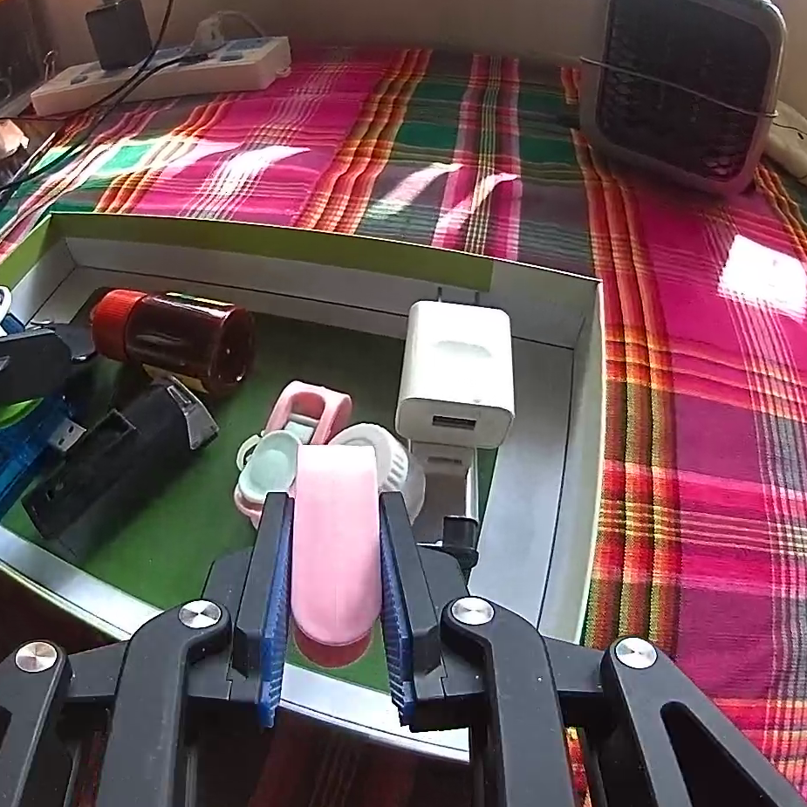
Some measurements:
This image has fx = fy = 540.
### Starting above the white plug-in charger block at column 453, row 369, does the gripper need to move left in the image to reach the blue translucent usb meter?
yes

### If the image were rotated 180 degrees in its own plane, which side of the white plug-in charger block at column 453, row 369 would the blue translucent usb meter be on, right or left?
right

